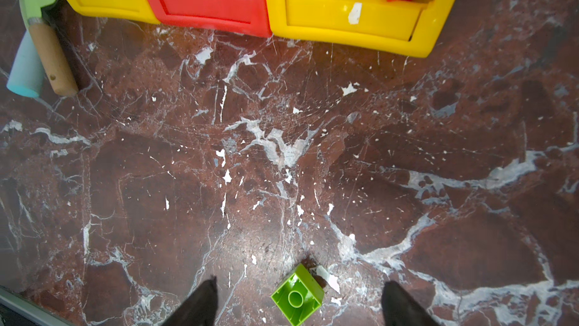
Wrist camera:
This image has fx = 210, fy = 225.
- From the camera's view, which side of the gripper, right or left, is opposite the side the wooden handle is on?
- right
- If the photo is trimmed a little at a time from the bottom, which of the wooden handle or the small square lime green brick seen at (x=296, y=297) gets cut off first?
- the small square lime green brick
- Would the left-right distance between the wooden handle and the small square lime green brick seen at (x=296, y=297) start shrinking if the wooden handle rolled toward the left of the picture?
- no
